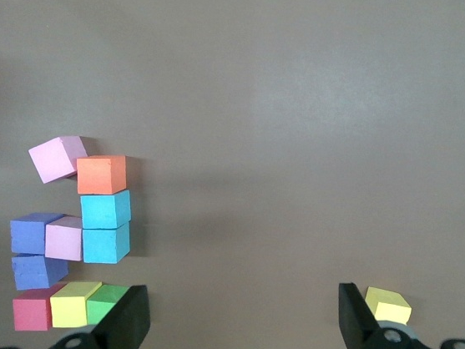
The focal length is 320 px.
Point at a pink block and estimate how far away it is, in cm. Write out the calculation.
Location: (55, 157)
Endpoints: (52, 140), (67, 176)
Apparent size = √((67 - 52)² + (176 - 140)²) = 39 px
Actual size ≈ 6.5 cm
Distance = focal length · actual size / apparent size = 320 · 6.5 / 39 = 53.3 cm
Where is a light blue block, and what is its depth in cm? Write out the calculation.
Location: (103, 211)
Endpoints: (105, 196), (108, 229)
Apparent size = √((108 - 105)² + (229 - 196)²) = 33 px
Actual size ≈ 5.9 cm
Distance = focal length · actual size / apparent size = 320 · 5.9 / 33 = 57.2 cm
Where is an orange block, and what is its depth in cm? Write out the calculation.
Location: (101, 172)
Endpoints: (101, 155), (101, 194)
Apparent size = 194 - 155 = 39 px
Actual size ≈ 6.6 cm
Distance = focal length · actual size / apparent size = 320 · 6.6 / 39 = 54.2 cm
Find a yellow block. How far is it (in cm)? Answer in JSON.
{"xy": [68, 303], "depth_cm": 57.9}
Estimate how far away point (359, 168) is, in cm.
60.2
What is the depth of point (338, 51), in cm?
57.8
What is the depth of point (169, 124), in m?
0.60
